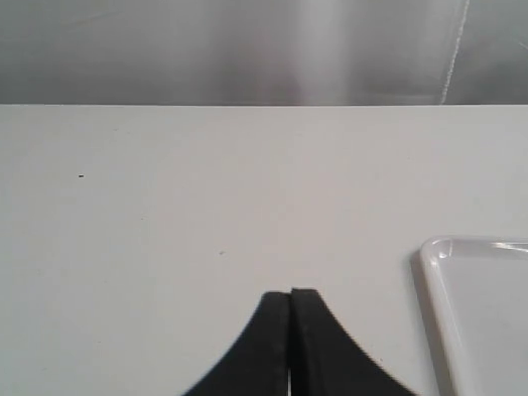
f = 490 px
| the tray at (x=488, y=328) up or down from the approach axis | Down. |
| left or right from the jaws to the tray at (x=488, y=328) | Right. |
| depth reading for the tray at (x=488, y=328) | 35 cm. |
